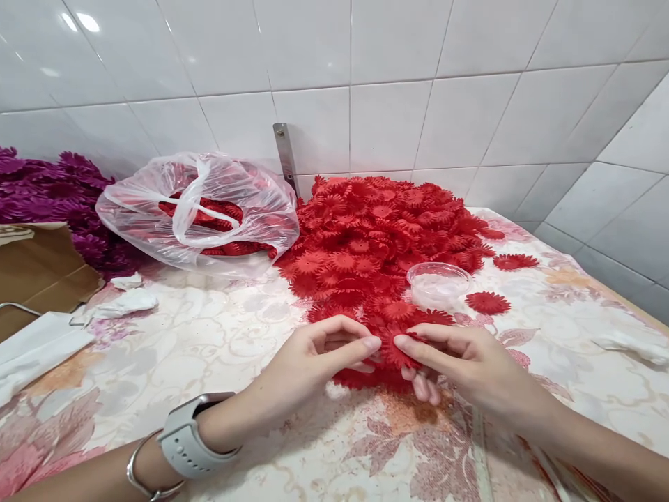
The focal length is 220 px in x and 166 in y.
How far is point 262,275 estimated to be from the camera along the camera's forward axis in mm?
368

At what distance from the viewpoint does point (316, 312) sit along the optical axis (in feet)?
0.96

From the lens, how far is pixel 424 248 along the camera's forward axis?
0.36 metres

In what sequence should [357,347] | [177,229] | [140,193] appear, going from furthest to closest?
[140,193]
[177,229]
[357,347]

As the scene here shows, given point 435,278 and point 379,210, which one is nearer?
point 435,278

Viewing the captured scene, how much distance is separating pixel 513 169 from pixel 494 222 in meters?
0.17

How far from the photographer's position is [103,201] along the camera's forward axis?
317 mm

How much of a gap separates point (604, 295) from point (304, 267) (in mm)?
409

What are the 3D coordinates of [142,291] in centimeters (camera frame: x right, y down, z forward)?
(-31.1, 8.6, 34.6)

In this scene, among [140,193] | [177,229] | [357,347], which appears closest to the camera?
[357,347]

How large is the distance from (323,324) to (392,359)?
2.59 inches

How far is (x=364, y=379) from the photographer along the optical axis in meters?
0.22

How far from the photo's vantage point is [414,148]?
0.50m

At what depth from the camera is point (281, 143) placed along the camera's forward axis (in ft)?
1.57

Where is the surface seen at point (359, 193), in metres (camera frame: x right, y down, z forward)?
(0.039, -0.121, 0.355)

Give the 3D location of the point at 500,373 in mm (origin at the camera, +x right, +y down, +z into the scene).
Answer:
(110, 108, 150)

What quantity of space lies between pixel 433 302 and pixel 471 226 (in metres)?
0.20

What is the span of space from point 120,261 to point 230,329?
0.32 metres

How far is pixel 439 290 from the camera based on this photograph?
0.27 m

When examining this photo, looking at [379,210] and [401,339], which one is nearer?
[401,339]

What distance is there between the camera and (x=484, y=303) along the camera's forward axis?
0.963ft

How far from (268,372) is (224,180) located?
34.3 centimetres

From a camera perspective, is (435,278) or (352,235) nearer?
(435,278)
